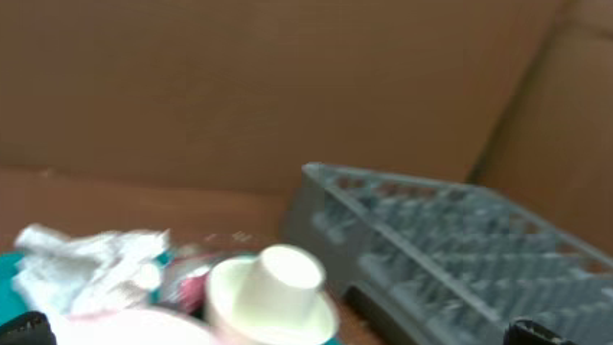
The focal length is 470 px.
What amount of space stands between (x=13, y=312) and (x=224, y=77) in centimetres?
40.2

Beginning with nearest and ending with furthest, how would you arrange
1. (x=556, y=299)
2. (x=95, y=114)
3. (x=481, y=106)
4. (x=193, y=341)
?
(x=193, y=341)
(x=95, y=114)
(x=556, y=299)
(x=481, y=106)

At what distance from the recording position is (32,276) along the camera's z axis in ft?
1.175

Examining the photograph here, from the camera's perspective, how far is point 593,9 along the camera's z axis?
0.986m

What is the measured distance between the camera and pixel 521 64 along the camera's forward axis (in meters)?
0.996

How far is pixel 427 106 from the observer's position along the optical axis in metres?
0.901

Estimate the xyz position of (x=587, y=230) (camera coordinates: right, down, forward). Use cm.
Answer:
(55.5, 11.4, 95.5)

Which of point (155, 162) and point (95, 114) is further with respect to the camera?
point (155, 162)

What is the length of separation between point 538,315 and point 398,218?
0.246m

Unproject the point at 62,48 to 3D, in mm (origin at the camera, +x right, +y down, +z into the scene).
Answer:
(-279, -142, 518)

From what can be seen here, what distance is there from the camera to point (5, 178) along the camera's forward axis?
1.647 ft

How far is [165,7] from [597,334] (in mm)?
702

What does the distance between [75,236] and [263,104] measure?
1.112ft

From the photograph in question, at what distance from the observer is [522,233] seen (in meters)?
0.882

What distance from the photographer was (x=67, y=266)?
358 millimetres

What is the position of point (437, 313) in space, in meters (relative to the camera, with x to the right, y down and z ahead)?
(0.128, 0.139, 0.467)

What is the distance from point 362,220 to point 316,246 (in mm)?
79

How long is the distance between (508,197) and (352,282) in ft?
2.198

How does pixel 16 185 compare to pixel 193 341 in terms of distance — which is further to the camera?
pixel 16 185

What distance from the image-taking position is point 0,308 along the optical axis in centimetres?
33.8

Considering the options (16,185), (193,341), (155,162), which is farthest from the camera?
(155,162)

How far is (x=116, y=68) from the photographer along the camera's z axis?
562 mm

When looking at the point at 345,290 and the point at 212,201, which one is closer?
the point at 345,290
